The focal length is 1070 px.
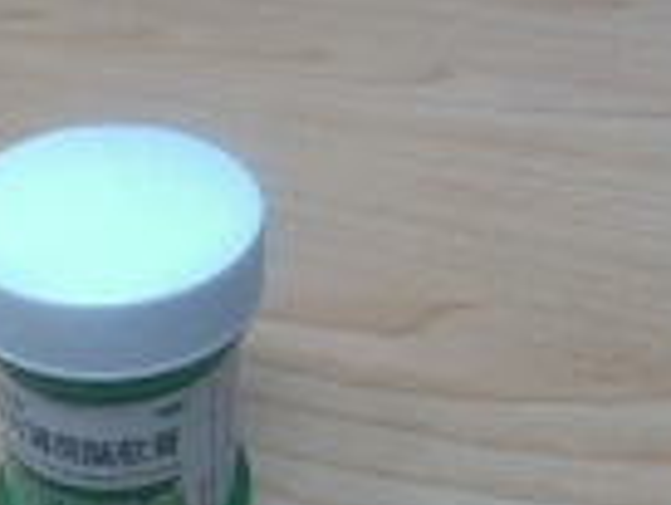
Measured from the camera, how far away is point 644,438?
0.607 feet

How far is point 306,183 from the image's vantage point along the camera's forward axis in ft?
0.789

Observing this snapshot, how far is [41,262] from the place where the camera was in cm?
12.2

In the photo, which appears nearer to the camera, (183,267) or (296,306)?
(183,267)

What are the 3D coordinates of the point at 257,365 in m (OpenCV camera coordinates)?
(-0.015, 0.020, 0.191)

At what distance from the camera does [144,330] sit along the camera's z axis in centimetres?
12.1

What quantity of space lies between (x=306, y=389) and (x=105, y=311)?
0.073 m

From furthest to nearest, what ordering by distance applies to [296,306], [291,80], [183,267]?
1. [291,80]
2. [296,306]
3. [183,267]

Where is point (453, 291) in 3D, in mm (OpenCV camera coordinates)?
(22, 8, 213)

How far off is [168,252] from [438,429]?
74 millimetres

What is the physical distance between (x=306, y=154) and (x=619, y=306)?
0.257 ft

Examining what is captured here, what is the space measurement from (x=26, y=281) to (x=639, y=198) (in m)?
0.163

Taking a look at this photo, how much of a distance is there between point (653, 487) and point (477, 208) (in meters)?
0.079

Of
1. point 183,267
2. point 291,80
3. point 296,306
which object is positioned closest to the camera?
point 183,267

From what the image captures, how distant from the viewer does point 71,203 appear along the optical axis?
13.1 cm

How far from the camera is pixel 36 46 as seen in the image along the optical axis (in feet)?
0.937

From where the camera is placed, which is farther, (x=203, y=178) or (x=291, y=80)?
(x=291, y=80)

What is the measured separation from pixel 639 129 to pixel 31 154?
17.5 centimetres

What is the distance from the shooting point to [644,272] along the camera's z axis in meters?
0.223

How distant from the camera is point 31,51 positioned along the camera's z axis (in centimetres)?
28.4

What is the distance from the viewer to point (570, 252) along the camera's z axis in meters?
0.226

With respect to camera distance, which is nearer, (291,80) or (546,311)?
(546,311)

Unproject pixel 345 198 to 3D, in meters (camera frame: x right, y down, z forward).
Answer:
(0.001, -0.012, 0.237)
